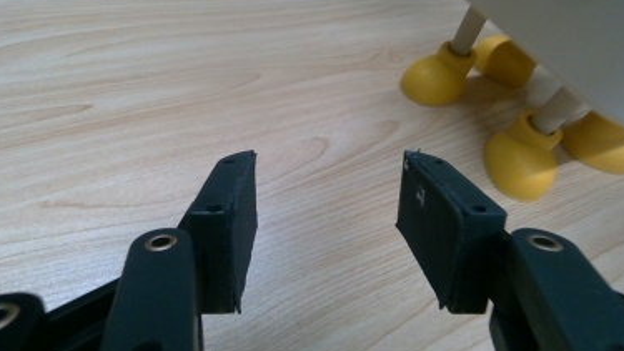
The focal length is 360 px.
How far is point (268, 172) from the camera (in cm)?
18.7
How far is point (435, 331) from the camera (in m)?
0.149
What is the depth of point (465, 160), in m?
0.211
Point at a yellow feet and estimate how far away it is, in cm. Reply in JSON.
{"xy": [433, 79], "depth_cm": 23.0}
